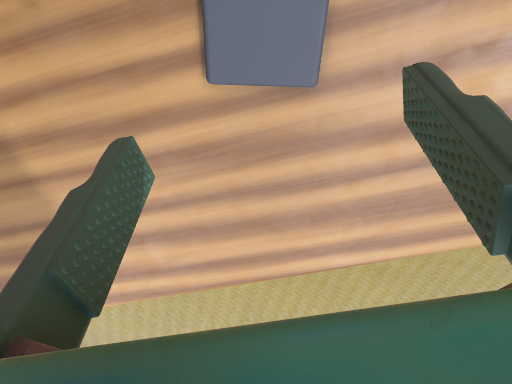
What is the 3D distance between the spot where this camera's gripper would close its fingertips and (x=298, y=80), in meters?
0.165

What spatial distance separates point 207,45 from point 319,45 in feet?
0.280

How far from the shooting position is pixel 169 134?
338 mm

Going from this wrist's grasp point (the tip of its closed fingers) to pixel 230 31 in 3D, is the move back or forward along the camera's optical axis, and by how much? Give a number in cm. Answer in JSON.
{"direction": "forward", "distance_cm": 12.7}

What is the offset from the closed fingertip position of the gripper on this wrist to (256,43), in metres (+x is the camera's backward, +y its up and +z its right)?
(-0.132, 0.088, -0.003)

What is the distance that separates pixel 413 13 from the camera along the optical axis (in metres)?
0.270

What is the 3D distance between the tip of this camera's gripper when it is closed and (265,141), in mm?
198

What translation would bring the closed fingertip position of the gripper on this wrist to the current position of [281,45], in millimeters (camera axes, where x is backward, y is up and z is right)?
(-132, 86, 16)

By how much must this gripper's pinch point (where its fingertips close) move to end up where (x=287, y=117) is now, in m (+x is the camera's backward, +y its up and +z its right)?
(-0.181, 0.041, 0.024)

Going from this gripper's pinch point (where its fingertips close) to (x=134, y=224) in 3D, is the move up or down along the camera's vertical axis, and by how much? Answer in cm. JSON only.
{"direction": "down", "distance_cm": 3.7}

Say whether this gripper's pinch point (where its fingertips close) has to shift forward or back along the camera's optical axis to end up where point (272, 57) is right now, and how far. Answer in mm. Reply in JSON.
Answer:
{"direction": "forward", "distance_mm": 138}

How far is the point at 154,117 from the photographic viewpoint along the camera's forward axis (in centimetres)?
32.7

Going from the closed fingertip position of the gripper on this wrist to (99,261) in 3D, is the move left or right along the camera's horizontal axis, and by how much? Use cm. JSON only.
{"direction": "left", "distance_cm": 5.1}

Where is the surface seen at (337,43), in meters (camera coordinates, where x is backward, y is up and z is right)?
(-0.284, 0.116, 0.064)

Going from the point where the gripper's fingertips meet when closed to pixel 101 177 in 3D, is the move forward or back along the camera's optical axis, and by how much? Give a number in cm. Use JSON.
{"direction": "back", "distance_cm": 1.9}

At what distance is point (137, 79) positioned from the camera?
0.306m

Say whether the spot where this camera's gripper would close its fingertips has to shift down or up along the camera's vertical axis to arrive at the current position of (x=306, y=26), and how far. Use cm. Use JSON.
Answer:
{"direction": "up", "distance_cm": 9.7}

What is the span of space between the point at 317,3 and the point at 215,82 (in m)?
0.097

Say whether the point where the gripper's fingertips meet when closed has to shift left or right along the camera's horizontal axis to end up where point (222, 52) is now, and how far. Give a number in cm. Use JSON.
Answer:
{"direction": "left", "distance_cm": 3.0}

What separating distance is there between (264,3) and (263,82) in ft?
0.190
